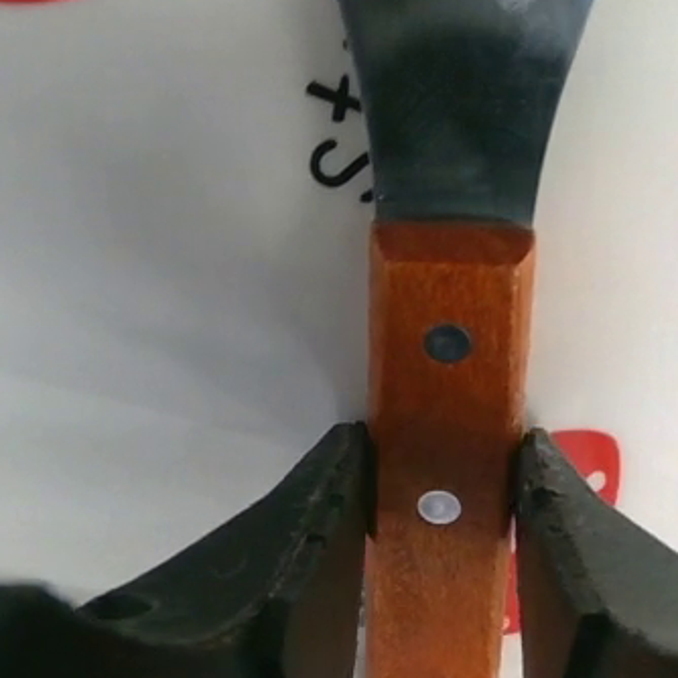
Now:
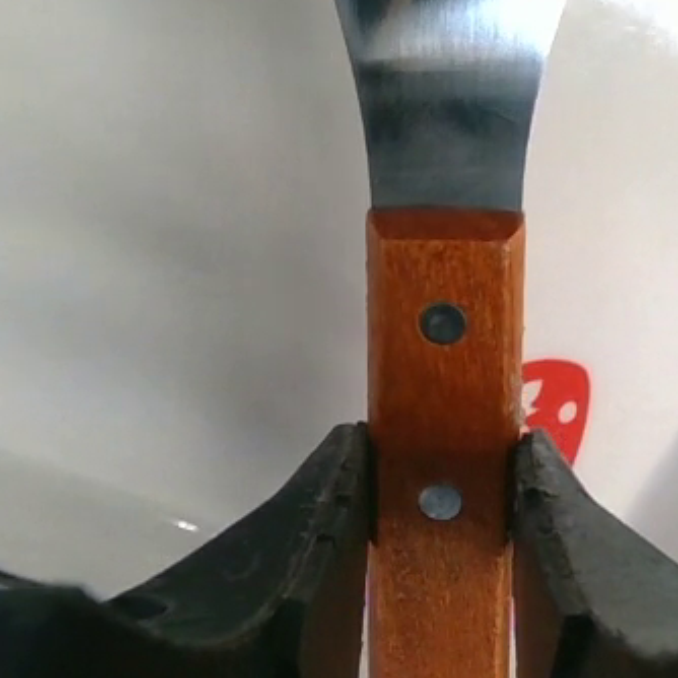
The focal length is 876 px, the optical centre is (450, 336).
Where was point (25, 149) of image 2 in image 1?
out of view
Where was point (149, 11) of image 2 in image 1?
[12, 84]
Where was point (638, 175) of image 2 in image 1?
[661, 220]
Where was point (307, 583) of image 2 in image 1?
on the gripper
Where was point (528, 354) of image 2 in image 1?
[542, 427]
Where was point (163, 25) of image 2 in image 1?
[33, 99]
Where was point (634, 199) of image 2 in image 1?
[658, 248]
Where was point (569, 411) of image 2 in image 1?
[598, 479]
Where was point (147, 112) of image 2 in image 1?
[38, 203]
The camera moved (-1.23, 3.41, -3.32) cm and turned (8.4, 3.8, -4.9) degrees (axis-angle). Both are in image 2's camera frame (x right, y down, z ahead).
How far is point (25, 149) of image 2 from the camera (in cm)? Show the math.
Match in image 1: out of view, so can't triangulate
Estimated depth ≈ 16.0 cm
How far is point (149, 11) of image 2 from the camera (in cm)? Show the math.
Match in image 1: (12, 84)
Lens distortion: small
Corrected for the turn = (12, 84) rotated by (-8.4, -3.8, 4.9) degrees = (-28, 173)
Disparity in x = -28 - 149 = -177 px
Pixels from centre = -28 - 450 = -478 px
Depth = (focal length · move right - pixels from centre · move ahead) / disparity = (876 · (-1.23) - (-478) · (-3.32)) / (-177) = (-1077.48 - 1586.96) / (-177) = -2664.44 / (-177) = 15.1 cm
